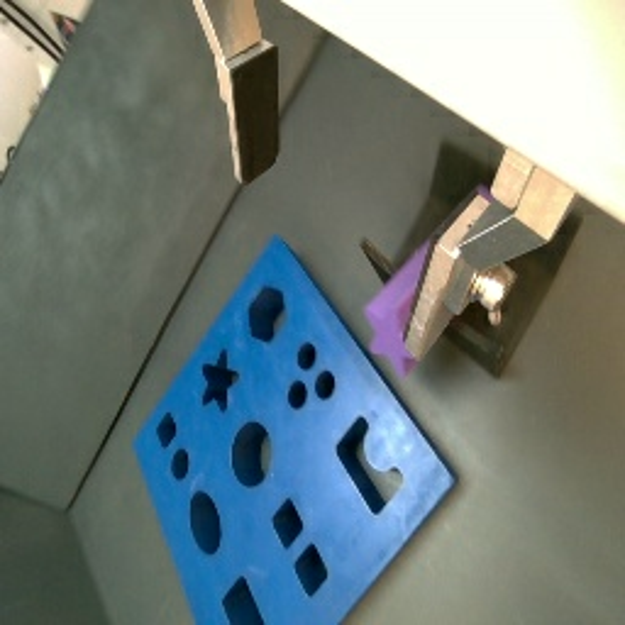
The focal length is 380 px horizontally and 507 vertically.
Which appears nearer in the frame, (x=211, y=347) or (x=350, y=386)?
(x=350, y=386)

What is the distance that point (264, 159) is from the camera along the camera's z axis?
15.0 cm

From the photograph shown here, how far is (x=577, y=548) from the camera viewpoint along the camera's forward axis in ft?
0.882

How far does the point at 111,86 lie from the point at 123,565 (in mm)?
409

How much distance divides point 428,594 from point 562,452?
0.433ft

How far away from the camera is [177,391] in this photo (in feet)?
1.290

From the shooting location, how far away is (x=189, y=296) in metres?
0.479

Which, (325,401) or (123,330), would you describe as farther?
(123,330)

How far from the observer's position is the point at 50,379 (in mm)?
459

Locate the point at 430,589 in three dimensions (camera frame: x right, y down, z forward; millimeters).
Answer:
(101, 165, 303)

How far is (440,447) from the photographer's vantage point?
0.321 meters

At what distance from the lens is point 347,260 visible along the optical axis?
393mm

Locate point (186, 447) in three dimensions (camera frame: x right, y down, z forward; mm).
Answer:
(-116, 98, 374)

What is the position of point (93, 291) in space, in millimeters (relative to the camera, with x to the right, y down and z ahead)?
(-252, -21, 453)

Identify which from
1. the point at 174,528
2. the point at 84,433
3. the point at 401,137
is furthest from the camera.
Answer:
the point at 84,433

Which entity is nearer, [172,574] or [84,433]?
[172,574]

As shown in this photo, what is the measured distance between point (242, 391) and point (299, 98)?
278 millimetres

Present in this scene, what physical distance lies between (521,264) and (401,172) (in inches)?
5.25

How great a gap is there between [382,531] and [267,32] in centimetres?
41.4

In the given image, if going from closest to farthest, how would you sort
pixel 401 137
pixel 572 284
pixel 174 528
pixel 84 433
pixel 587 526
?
1. pixel 587 526
2. pixel 572 284
3. pixel 174 528
4. pixel 401 137
5. pixel 84 433

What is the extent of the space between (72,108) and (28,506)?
0.366 metres

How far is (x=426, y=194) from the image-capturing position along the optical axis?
0.371m

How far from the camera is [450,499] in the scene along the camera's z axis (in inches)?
12.20
